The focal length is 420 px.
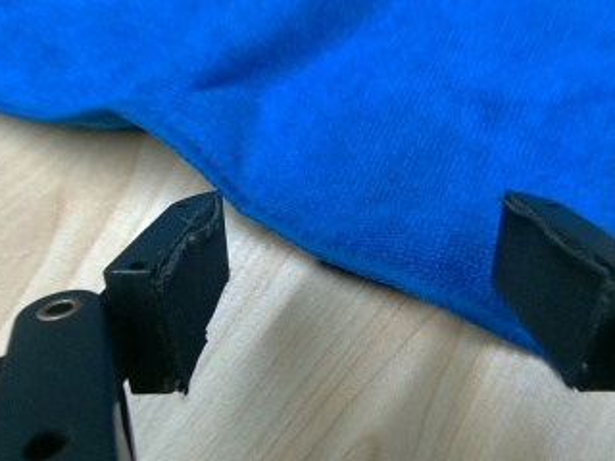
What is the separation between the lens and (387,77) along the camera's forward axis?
0.147 m

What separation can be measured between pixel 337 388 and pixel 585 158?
0.105 m

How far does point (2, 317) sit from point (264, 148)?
0.096m

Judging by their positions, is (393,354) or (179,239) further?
(393,354)

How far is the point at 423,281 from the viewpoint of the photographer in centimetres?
11.9

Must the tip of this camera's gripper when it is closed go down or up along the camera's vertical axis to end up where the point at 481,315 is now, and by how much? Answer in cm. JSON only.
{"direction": "down", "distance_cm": 2.8}

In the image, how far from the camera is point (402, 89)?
144 millimetres

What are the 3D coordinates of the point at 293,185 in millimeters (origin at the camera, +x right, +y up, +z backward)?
(-4, 15, -135)

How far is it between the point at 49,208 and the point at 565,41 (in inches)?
7.58

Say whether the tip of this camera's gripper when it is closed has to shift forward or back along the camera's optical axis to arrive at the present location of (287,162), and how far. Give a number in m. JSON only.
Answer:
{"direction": "forward", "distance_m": 0.031}

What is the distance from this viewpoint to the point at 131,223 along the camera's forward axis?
0.461 feet

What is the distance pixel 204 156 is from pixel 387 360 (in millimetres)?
86

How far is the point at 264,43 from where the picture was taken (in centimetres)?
15.4

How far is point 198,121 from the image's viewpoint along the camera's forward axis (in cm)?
14.5

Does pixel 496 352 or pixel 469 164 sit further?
pixel 469 164

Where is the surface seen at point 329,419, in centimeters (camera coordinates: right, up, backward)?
(0.6, -5.0, -10.9)

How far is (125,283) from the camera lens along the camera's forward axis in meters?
0.071

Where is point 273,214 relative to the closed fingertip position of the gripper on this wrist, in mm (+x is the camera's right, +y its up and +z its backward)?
(-22, 1, -25)

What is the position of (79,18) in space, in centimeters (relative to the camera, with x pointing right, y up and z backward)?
(-9.4, 8.8, -17.7)

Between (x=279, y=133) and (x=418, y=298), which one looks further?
(x=279, y=133)

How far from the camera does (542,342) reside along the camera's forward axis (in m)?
0.082

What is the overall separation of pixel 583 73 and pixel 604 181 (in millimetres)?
43

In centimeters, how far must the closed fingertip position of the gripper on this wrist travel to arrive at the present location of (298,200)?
3.0

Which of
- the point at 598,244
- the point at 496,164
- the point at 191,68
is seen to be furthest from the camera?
the point at 191,68

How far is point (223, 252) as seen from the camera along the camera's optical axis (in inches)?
4.01

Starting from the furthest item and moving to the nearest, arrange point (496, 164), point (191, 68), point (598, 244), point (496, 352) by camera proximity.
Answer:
1. point (191, 68)
2. point (496, 164)
3. point (496, 352)
4. point (598, 244)

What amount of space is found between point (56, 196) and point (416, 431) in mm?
138
